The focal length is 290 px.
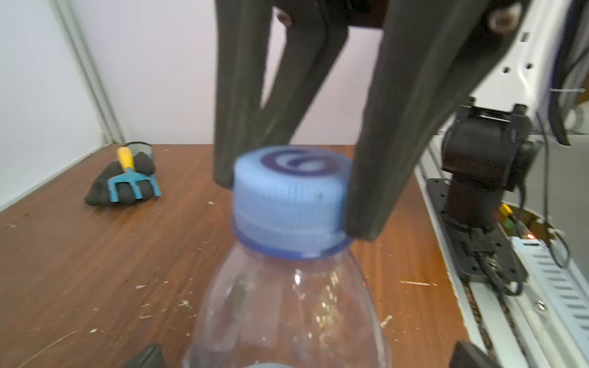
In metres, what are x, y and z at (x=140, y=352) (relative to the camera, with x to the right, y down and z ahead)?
(-0.149, 0.152, 0.280)

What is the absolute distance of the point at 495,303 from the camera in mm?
292

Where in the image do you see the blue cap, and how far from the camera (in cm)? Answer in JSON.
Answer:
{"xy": [291, 193], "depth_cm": 6.5}

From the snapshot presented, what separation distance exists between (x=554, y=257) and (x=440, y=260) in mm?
133

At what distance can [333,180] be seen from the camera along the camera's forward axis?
67 mm

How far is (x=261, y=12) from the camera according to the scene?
0.07 metres

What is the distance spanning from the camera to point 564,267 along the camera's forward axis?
31.6 centimetres

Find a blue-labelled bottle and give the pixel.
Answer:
(283, 330)

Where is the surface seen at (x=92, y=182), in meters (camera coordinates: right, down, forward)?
(-0.398, -0.002, 0.578)

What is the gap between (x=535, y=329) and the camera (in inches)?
10.34

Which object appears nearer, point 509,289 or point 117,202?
point 509,289

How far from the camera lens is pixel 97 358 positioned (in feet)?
0.92

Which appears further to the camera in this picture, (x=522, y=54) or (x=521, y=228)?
(x=521, y=228)

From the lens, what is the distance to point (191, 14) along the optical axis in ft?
1.91

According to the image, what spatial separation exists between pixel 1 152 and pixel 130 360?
1.601ft

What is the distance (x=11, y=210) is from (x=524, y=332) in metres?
0.77

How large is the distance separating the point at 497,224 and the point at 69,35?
85.3 centimetres

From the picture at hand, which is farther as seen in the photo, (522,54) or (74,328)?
(74,328)

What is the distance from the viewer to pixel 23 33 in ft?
1.81
